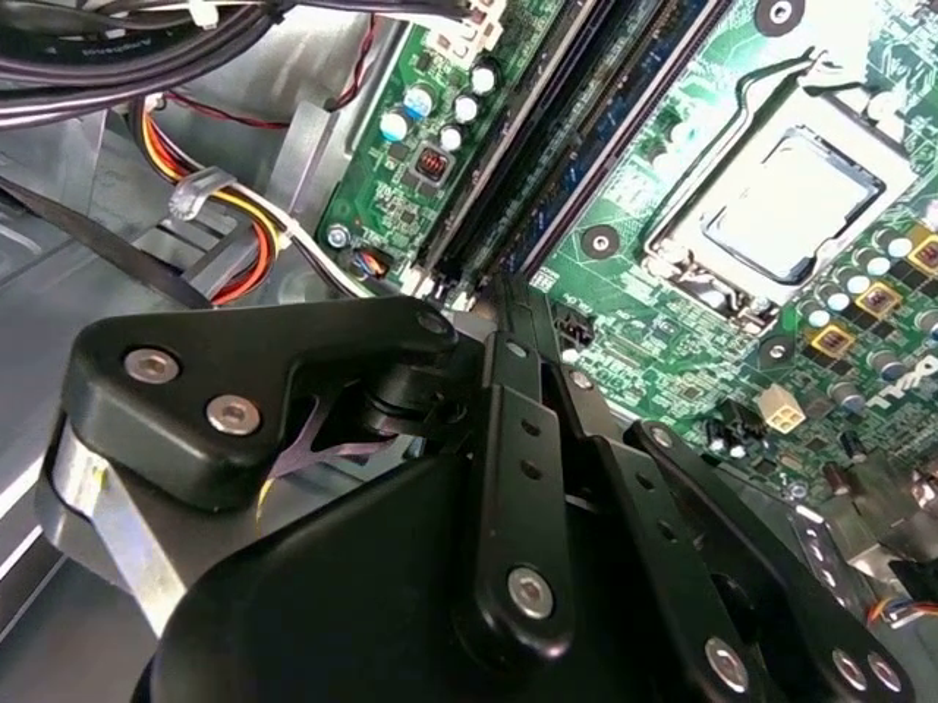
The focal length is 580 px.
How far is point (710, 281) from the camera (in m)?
0.186
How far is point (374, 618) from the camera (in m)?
0.062
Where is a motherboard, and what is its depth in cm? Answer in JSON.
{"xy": [718, 204], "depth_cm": 17.0}
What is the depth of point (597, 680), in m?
0.067
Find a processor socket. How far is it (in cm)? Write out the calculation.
Position in the image: (799, 175)
Opposite edges: (709, 149), (851, 244)
Size in the image = √((851 − 709)² + (244 − 149)²) = 171 px
Actual size ≈ 5.2 cm
Depth = focal length × actual size / size in the image = 580 × 5.2 / 171 = 17.6 cm
